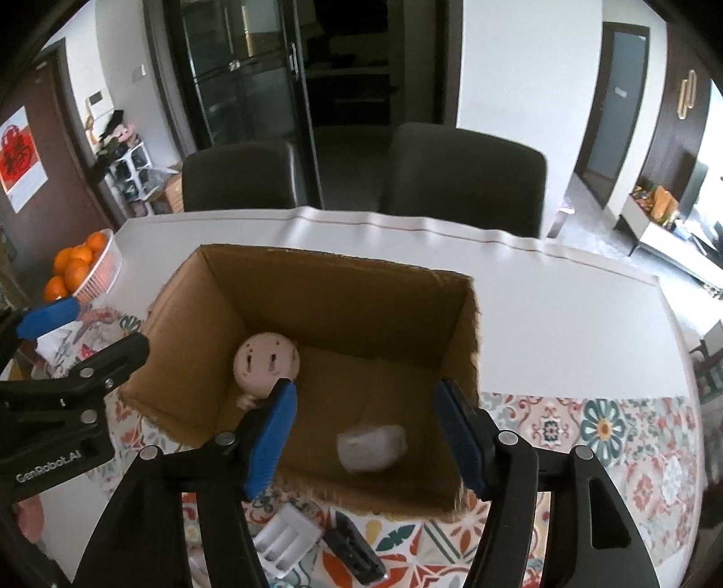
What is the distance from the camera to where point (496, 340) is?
32.0 cm

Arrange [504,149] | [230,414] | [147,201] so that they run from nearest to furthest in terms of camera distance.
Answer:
[230,414]
[504,149]
[147,201]

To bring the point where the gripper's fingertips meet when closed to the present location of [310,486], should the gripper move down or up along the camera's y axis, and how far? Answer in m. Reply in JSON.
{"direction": "down", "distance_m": 0.046}

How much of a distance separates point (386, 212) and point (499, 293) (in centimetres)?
38.3

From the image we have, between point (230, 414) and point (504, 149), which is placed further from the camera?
point (504, 149)

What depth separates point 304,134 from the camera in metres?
1.22

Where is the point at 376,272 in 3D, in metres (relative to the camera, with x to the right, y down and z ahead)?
(0.008, -0.027, 0.188)

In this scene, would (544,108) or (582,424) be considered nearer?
(582,424)

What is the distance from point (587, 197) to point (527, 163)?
101.52 inches

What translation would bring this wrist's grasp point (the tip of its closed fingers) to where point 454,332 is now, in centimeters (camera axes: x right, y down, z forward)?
(7.0, -2.0, 8.4)

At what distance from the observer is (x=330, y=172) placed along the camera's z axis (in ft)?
6.68

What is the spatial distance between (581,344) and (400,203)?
489 millimetres

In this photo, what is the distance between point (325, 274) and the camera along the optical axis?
202 mm

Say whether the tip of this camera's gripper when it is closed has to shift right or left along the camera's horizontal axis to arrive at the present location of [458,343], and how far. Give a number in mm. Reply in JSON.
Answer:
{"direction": "right", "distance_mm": 66}

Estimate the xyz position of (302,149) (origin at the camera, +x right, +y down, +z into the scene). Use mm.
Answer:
(-338, -872, 1292)

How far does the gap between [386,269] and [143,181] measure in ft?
6.52

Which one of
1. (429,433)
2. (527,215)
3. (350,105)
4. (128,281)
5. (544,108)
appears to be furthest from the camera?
(350,105)

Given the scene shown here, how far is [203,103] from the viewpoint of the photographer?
42.07 inches

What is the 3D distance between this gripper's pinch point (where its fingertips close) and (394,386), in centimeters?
15.8

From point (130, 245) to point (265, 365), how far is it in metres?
0.60

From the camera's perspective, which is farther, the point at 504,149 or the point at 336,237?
the point at 504,149

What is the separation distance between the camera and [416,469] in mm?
234

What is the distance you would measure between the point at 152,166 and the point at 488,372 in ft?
7.00

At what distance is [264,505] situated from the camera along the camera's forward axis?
0.718 ft

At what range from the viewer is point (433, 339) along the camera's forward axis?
235mm

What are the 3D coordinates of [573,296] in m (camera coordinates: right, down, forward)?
(0.332, -0.024, 0.354)

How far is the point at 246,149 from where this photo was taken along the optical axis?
19.55 inches
